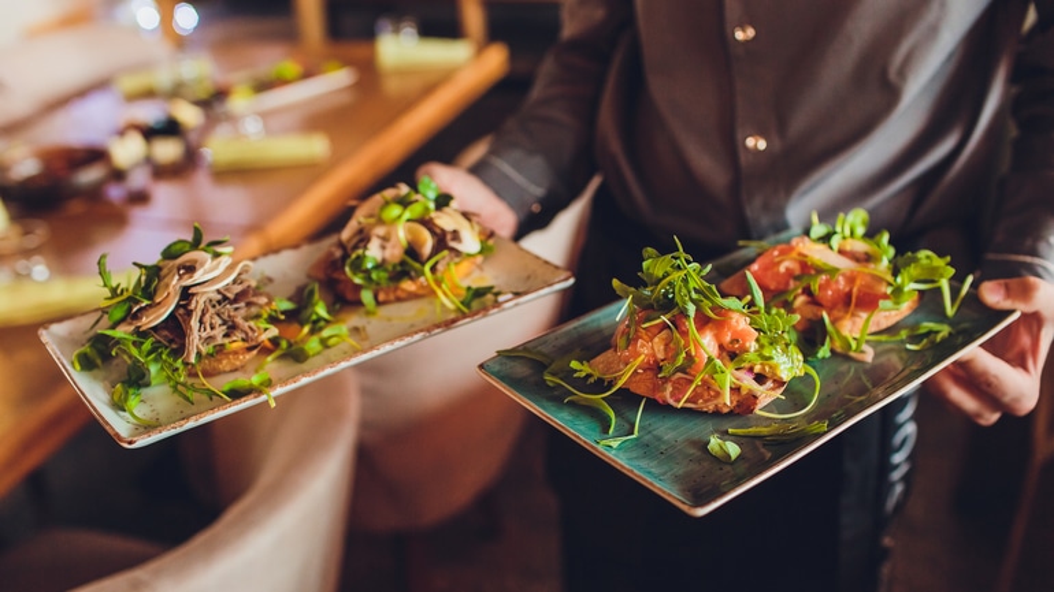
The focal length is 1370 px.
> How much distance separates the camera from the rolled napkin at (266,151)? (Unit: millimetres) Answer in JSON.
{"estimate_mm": 1434}
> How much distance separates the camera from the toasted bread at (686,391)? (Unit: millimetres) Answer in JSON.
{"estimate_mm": 793}
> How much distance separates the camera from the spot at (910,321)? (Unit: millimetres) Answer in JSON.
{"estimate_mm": 862}
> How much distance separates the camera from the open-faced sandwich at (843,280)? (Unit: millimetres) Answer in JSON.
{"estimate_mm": 859}
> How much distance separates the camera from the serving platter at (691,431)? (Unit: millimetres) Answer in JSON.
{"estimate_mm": 779}
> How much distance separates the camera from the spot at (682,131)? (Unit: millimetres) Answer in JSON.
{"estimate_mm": 947}
